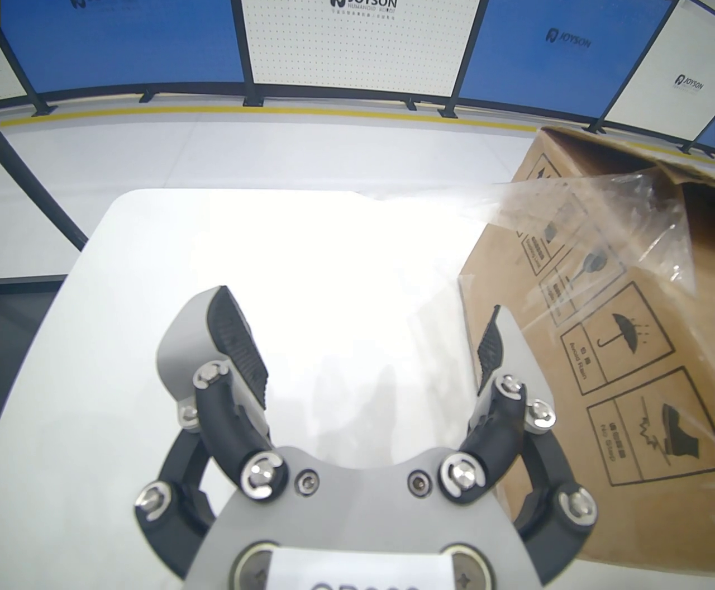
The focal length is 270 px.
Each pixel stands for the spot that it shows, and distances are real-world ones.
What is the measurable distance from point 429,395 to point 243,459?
192 mm

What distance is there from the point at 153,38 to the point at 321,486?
8.062ft

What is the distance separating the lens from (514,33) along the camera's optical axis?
5.543 feet

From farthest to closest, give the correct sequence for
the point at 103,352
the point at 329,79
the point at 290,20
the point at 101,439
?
the point at 329,79
the point at 290,20
the point at 103,352
the point at 101,439

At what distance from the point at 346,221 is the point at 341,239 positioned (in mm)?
32

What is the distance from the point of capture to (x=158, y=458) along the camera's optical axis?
0.605ft

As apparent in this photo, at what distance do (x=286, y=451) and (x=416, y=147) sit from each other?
199.4 cm

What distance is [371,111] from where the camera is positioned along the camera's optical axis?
1.962 metres

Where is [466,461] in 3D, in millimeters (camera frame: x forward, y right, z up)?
(64, 25, -41)

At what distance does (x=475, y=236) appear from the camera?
1.153 ft

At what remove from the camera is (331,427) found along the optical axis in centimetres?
21.0

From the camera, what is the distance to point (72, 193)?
116.0cm

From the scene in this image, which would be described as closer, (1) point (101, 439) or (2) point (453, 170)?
(1) point (101, 439)

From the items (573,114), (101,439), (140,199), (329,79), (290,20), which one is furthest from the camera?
(573,114)

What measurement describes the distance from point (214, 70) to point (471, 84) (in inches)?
72.45

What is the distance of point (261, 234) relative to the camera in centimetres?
31.1

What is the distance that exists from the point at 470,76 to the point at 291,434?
8.503 feet

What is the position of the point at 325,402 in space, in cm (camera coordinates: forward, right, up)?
(21.9, -3.2, -8.9)

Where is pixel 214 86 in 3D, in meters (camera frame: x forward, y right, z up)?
(1.735, -1.028, 1.426)

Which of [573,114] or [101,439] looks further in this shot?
[573,114]

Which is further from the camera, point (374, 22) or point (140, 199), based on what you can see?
point (374, 22)

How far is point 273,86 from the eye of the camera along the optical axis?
180.6 centimetres

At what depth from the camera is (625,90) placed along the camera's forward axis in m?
2.009
